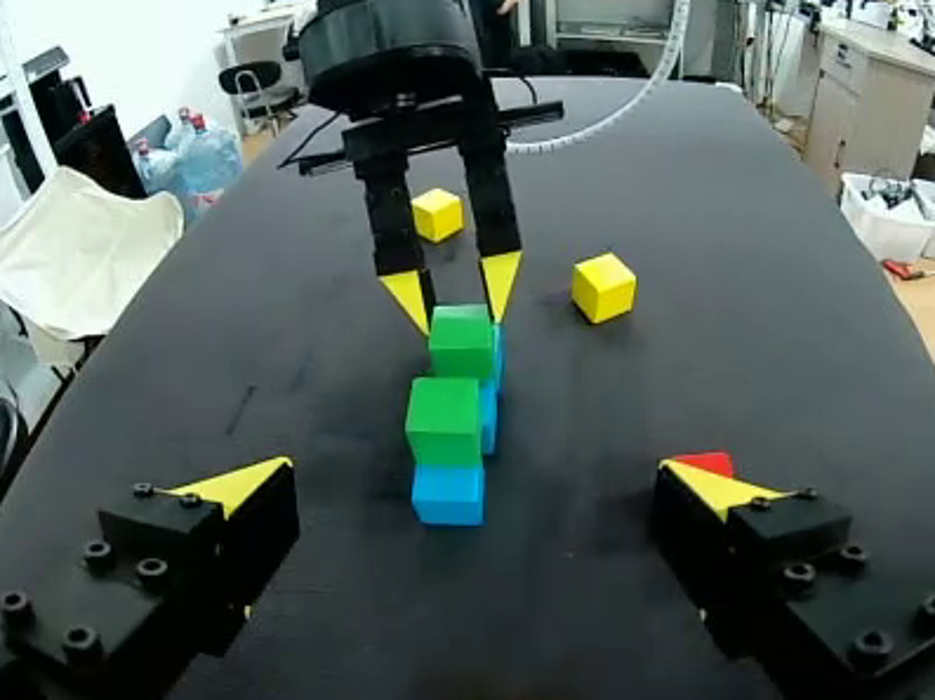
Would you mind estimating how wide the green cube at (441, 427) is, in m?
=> 0.032 metres or so.
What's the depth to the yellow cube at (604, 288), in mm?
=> Its depth is about 307 millimetres.
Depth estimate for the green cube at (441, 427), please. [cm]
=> Roughly 20.6 centimetres from the viewpoint.
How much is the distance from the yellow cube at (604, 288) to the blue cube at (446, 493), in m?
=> Around 0.164 metres, point to point.
